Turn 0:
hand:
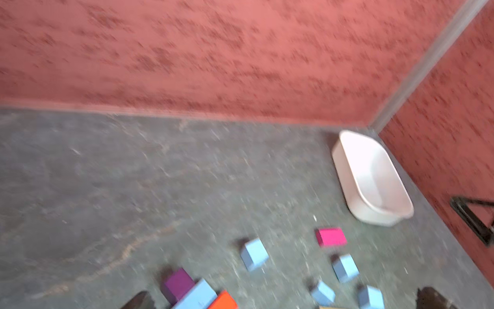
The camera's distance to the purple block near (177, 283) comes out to 37.2 cm.
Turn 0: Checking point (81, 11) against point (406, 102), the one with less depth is point (81, 11).
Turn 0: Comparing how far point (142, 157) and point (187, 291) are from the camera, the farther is point (142, 157).
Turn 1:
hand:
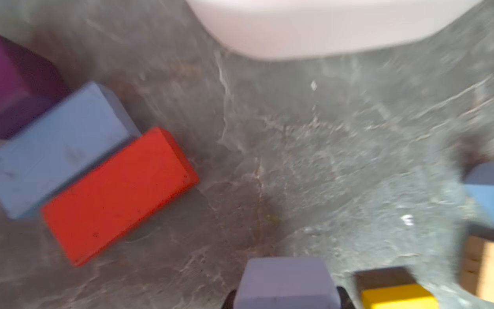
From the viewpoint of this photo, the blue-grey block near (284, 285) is 8.0 cm away.
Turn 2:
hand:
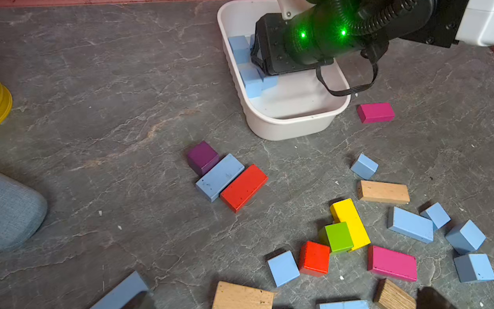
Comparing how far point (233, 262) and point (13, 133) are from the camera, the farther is point (13, 133).
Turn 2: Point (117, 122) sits 40.0 cm from the camera.
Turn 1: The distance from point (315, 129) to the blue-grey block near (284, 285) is 7.6 cm.
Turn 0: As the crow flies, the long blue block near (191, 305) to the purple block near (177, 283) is 3.5 cm.
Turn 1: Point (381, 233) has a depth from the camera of 12.6 cm.
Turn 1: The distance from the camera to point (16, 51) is 12.8 cm.
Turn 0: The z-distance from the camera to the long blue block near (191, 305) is 37.4 cm.
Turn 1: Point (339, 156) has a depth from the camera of 13.1 cm.
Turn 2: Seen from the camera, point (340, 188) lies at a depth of 37.7 cm.
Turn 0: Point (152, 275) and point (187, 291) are 5.9 cm apart.
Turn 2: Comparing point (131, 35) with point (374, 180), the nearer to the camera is point (374, 180).
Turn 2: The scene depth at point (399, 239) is 34.6 cm.
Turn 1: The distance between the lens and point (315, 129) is 13.3 cm.
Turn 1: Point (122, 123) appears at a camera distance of 13.0 cm.
